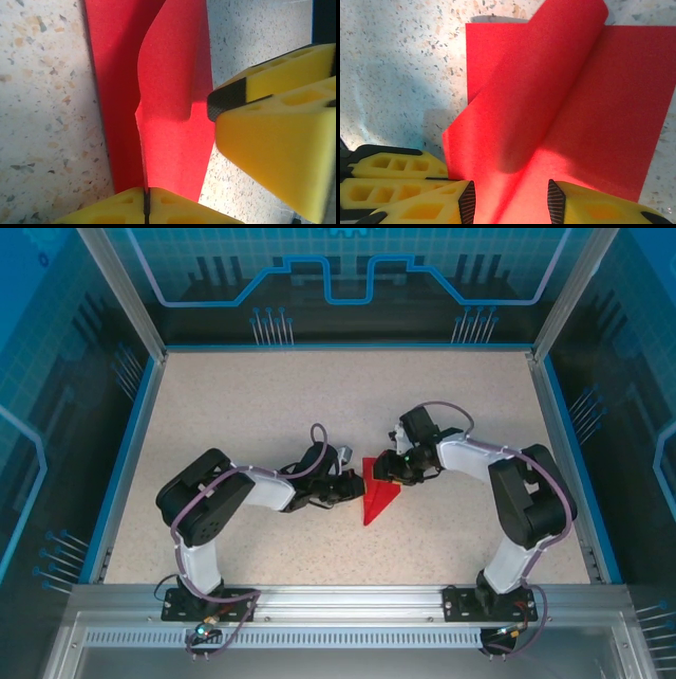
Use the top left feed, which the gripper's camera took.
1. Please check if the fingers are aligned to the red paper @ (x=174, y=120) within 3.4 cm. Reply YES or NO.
YES
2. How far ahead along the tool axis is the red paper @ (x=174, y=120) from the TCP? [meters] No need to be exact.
0.04 m
